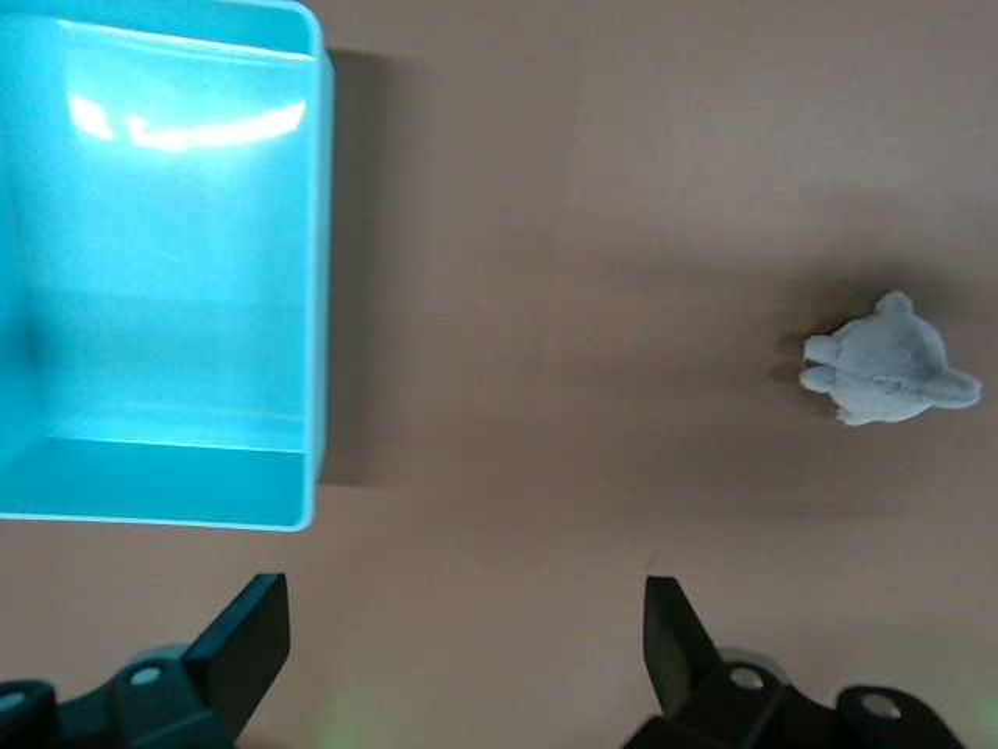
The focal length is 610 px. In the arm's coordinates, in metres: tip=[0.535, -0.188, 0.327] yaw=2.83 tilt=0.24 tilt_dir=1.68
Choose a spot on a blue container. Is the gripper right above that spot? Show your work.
Blue container: at (167, 124)
Spot straight below the gripper: (448, 334)
Error right in the image ≈ -0.187 m
Error up in the image ≈ 0.158 m
Image right, in the arm's axes = (cos(yaw), sin(yaw)) = (cos(2.83), sin(2.83)) = (-0.952, 0.307)
Image up, in the arm's axes = (-sin(yaw), cos(yaw)) = (-0.307, -0.952)
Move = error right × image right + error up × image up = -0.187 × (-0.952, 0.307) + 0.158 × (-0.307, -0.952) = (0.130, -0.208) m
New position = tip + move = (0.535, -0.188) + (0.130, -0.208) = (0.665, -0.396) m
Distance to move = √(0.130² + (-0.208)²) = 0.245 m
Lined up (within 0.02 m)? 0.245 ≥ 0.02, so no
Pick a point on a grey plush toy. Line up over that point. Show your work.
Grey plush toy: at (881, 367)
Spot straight below the gripper: (448, 334)
Error right in the image ≈ 0.337 m
Error up in the image ≈ -0.028 m
Image right, in the arm's axes = (cos(yaw), sin(yaw)) = (cos(2.83), sin(2.83)) = (-0.952, 0.307)
Image up, in the arm's axes = (-sin(yaw), cos(yaw)) = (-0.307, -0.952)
Move = error right × image right + error up × image up = 0.337 × (-0.952, 0.307) + (-0.028) × (-0.307, -0.952) = (-0.312, 0.130) m
New position = tip + move = (0.535, -0.188) + (-0.312, 0.130) = (0.223, -0.058) m
Distance to move = √((-0.312)² + 0.130²) = 0.338 m
Already lined up (within 0.02 m)? 0.338 ≥ 0.02, so no
